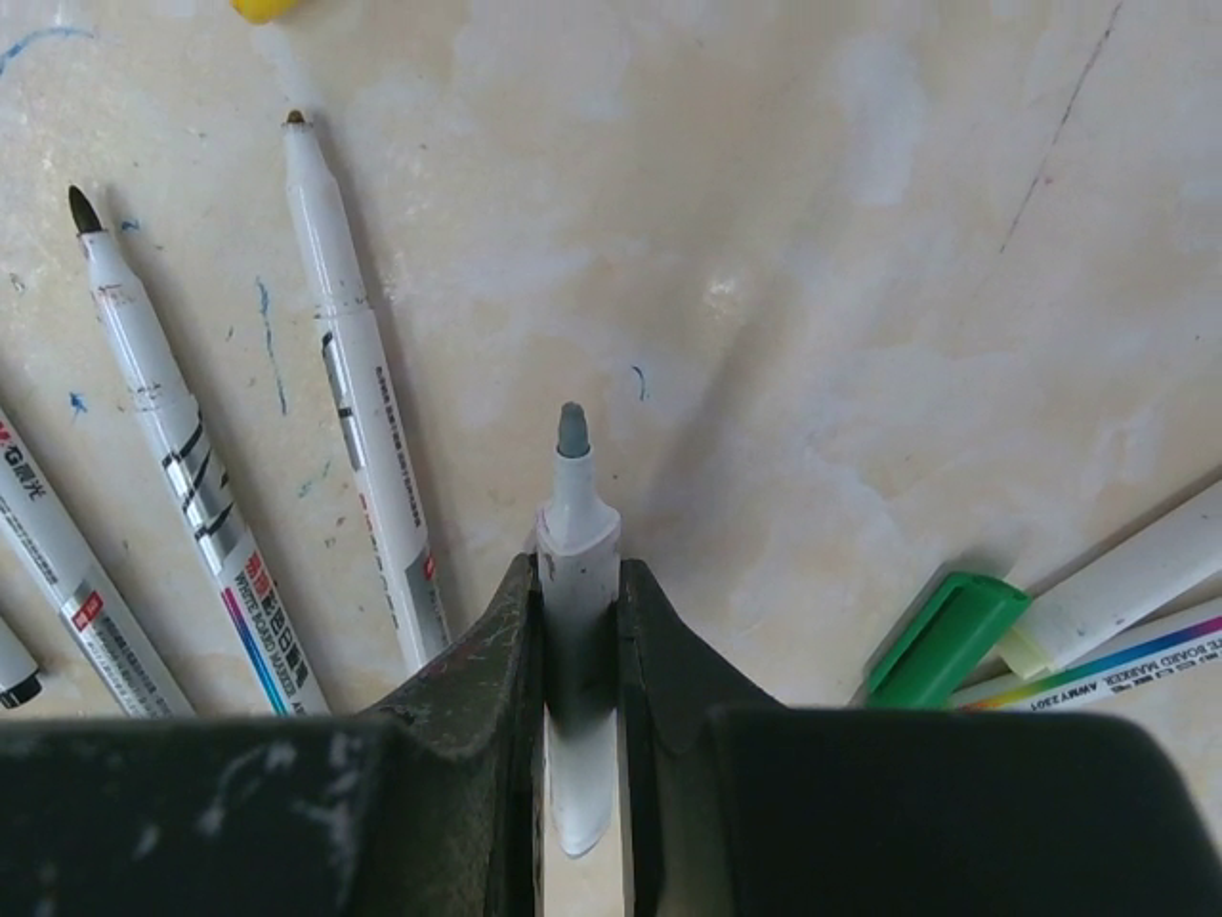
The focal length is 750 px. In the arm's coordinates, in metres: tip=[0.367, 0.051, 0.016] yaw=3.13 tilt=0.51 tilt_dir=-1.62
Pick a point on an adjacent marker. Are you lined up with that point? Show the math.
Adjacent marker: pixel (167, 409)
Going straight down, the gripper lands at: (592, 566)
Offset right in the picture ~ -0.074 m
Offset up in the picture ~ 0.034 m
Picture right, in the arm's axes = (cos(yaw), sin(yaw)) = (cos(3.13), sin(3.13)) = (-1.000, 0.012)
Picture up, in the arm's axes = (-sin(yaw), cos(yaw)) = (-0.012, -1.000)
Move = offset right * picture right + offset up * picture up = -0.074 * (-1.000, 0.012) + 0.034 * (-0.012, -1.000) = (0.074, -0.035) m
Goal = tip + move = (0.367, 0.051) + (0.074, -0.035) = (0.441, 0.016) m
Distance to move = sqrt(0.074**2 + (-0.035)**2) = 0.082 m
Lined up (within 0.02 m)? 0.082 >= 0.02, so no
